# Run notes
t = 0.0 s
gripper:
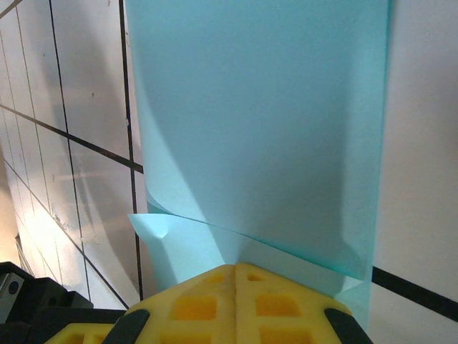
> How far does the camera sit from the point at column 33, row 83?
Close to 0.249 metres.
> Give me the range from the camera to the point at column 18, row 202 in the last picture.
I'd estimate 0.472 metres.
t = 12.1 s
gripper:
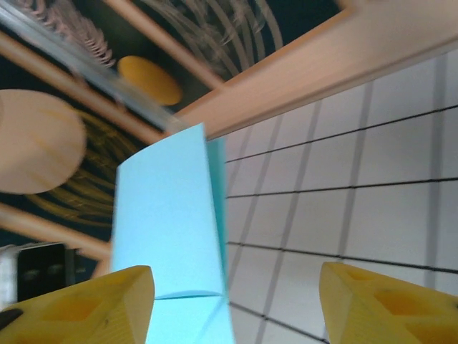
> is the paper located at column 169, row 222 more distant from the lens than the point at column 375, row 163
No
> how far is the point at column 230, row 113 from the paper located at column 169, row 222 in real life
It comes to 0.611 metres.
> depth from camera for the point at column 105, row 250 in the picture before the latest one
Roughly 0.192 metres.
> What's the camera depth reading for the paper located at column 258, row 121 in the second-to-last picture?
That's 0.076 metres.
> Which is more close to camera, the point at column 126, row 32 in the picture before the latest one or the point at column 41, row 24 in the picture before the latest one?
That would be the point at column 126, row 32 in the picture before the latest one.
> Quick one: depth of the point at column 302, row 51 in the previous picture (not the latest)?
I'd say 0.063 metres.
